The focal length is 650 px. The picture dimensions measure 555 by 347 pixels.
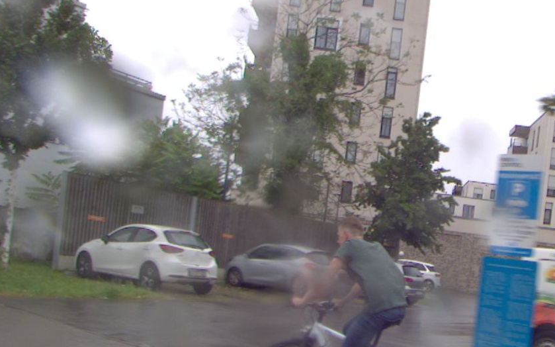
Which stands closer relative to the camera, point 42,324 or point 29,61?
point 42,324

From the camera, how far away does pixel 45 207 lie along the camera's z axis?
1978 cm

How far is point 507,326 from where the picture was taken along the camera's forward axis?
743 centimetres

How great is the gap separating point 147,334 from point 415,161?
17.7m

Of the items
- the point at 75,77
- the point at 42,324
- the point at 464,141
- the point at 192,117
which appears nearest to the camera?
the point at 464,141

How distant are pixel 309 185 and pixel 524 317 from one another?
19.6 m

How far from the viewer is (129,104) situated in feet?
86.2

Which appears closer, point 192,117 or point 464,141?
point 464,141

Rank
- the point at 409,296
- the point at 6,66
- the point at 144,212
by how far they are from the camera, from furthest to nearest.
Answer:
the point at 144,212 → the point at 6,66 → the point at 409,296

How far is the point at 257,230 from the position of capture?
2323 centimetres

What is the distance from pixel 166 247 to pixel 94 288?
1701 millimetres

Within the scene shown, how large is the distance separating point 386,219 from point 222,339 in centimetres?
1511

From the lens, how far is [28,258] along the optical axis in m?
19.2

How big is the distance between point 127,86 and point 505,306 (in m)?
20.9

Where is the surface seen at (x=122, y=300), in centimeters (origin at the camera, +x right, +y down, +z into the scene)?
(-297, 242, 1326)

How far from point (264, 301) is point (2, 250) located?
7.20 meters

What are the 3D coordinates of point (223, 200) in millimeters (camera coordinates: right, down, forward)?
(-2009, 1067, 26395)

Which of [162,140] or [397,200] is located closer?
[162,140]

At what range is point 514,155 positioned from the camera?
76091 millimetres

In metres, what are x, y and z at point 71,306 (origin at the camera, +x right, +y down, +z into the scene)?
(-3.41, 2.20, 11.65)

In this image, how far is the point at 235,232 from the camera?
2250 centimetres

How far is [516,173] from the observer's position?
75701 mm

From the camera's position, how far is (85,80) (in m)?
15.7
